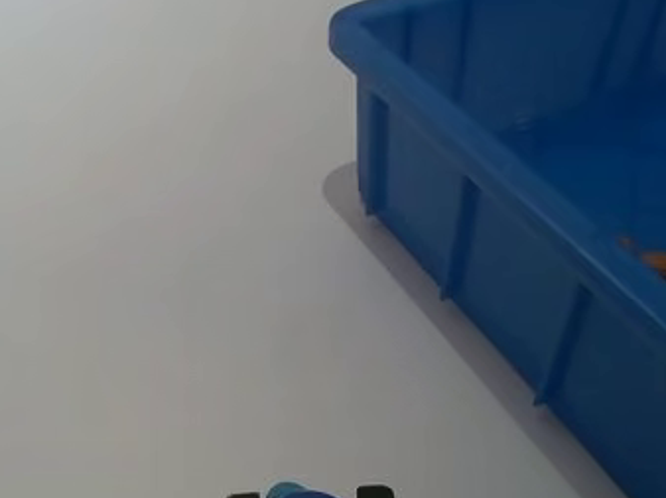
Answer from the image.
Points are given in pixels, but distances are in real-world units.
Prompt: The spot at pixel 637,278 is how far from the spot at pixel 4,199? A rough figure will do. Say it as you would aloud.
Response: Twenty-two centimetres.

Prompt: depth check: the spot at pixel 531,197 beyond the spot at pixel 4,199?
Response: Nope.

Prompt: How far is the spot at pixel 36,300 from me, looking through this camera? A rough figure will do. Say it as you would aloud.
Response: Twenty-five centimetres.

